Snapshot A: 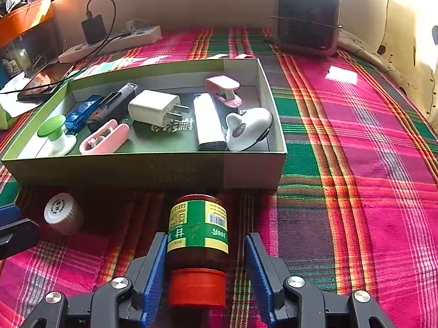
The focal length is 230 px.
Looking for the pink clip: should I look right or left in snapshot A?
left
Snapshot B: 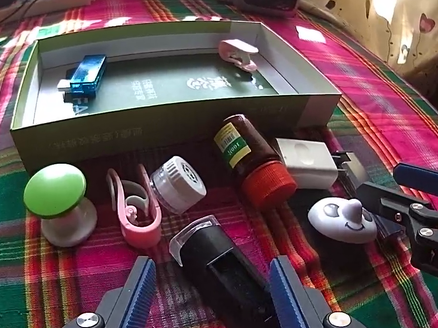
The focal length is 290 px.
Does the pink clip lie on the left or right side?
left
